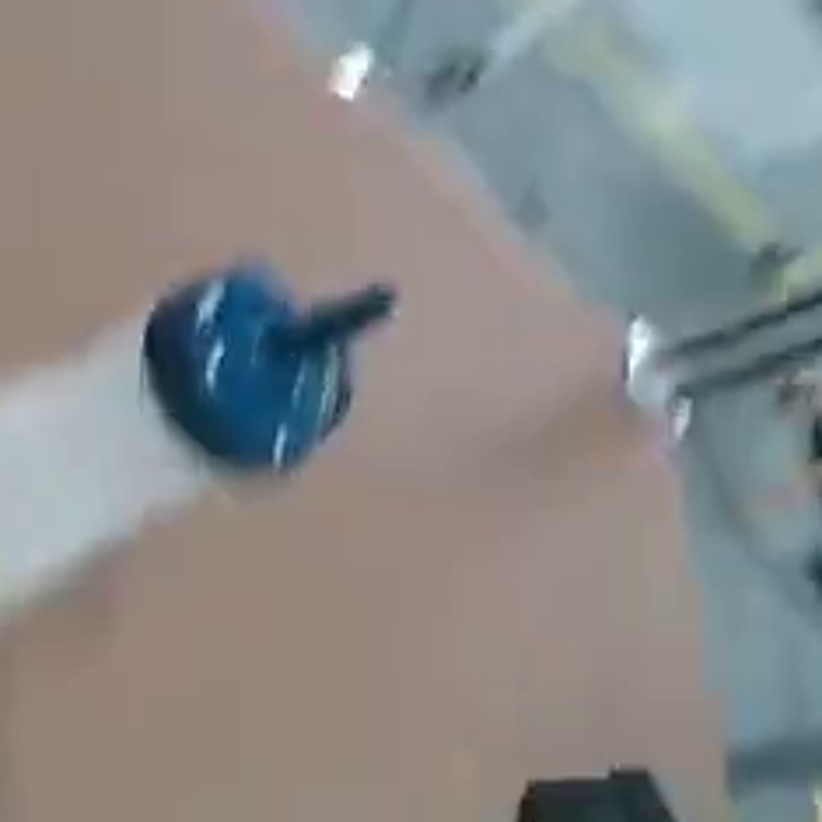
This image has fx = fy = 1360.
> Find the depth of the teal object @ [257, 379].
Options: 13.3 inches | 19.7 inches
13.3 inches
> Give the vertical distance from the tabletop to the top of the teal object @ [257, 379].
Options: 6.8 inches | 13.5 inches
6.8 inches
